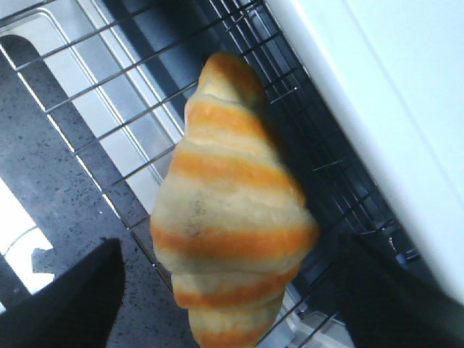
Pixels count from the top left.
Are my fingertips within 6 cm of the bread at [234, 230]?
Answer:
Yes.
